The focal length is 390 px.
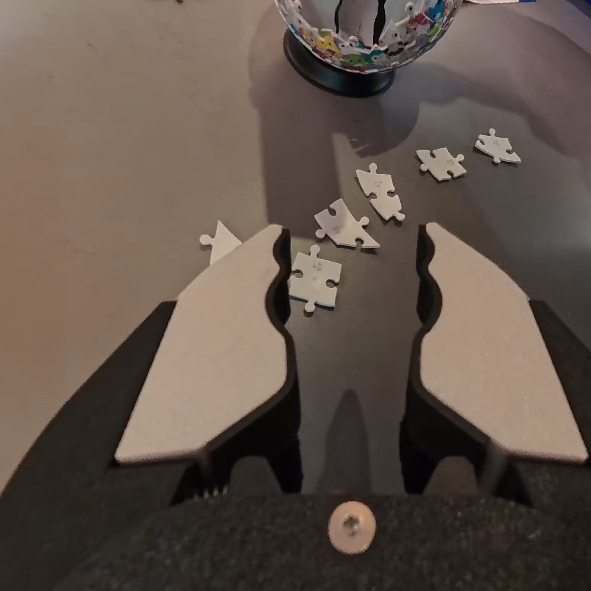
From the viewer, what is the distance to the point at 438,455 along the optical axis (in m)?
0.07

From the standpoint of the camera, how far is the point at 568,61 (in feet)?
1.13

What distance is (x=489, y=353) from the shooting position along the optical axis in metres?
0.07

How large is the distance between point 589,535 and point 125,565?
0.06m

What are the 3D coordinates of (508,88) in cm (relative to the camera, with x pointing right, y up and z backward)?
(19.5, 19.1, -31.1)

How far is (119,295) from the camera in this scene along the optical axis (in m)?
0.21

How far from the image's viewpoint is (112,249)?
21.4 centimetres

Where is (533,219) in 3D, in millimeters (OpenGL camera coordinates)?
(181, 58, -263)

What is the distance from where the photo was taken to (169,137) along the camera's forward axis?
0.793 feet

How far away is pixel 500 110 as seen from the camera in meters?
0.30

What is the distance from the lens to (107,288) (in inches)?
8.15

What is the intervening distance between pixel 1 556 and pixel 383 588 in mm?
49

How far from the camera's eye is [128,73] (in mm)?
254

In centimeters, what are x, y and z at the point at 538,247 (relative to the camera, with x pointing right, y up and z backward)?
(17.7, 3.6, -25.4)
